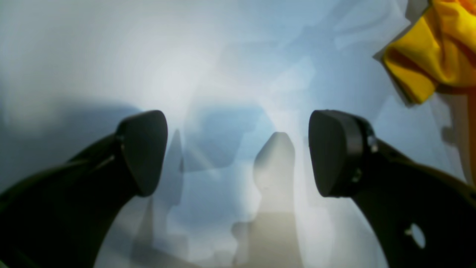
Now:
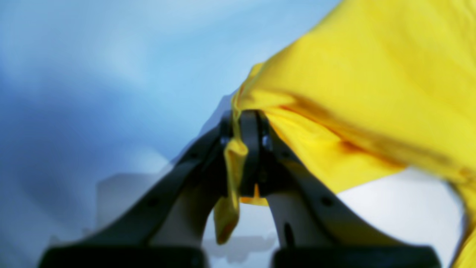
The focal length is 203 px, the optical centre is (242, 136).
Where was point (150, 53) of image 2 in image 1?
out of view
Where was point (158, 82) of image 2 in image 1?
out of view
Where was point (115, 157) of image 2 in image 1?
out of view
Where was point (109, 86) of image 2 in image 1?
out of view
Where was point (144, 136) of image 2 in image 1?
out of view
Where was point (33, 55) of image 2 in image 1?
out of view
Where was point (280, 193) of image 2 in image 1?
on the gripper
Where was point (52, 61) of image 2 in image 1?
out of view
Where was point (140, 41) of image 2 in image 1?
out of view
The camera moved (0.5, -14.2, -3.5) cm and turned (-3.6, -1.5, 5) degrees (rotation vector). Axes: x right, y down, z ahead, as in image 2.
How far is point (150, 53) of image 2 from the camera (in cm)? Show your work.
In image 1: out of view, so can't triangulate
Depth ≈ 17.0 cm
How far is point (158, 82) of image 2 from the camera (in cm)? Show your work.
In image 1: out of view, so can't triangulate
Depth ≈ 17.1 cm
